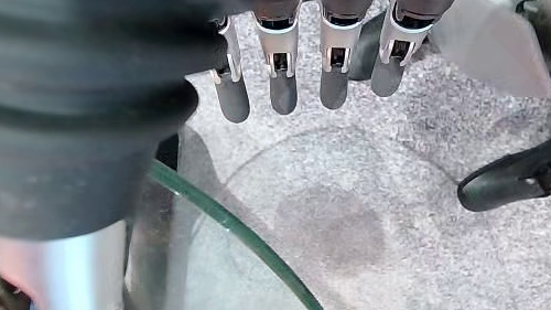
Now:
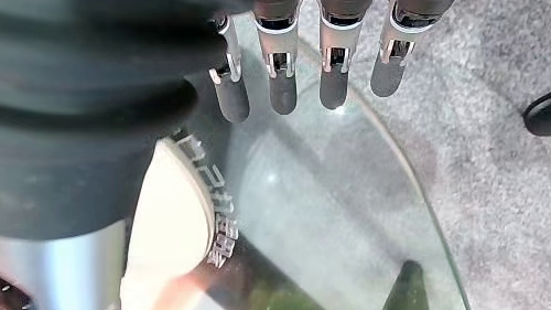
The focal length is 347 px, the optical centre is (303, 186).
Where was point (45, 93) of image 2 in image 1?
on the gripper
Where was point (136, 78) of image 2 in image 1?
on the gripper
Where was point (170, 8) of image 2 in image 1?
on the gripper
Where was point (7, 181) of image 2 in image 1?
on the gripper
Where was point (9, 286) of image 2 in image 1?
on the gripper
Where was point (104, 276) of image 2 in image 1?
on the gripper
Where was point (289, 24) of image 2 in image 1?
on the gripper
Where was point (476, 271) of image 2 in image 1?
out of view
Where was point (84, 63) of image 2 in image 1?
on the gripper
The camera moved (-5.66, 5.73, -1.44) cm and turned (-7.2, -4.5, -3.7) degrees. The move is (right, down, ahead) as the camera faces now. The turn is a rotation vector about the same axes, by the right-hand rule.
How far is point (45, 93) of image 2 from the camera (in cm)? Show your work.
Same point in image 1: it moves with the camera, so can't triangulate
Depth ≈ 4.3 cm
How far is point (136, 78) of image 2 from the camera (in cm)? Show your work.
Same point in image 1: it moves with the camera, so can't triangulate
Depth ≈ 4.8 cm
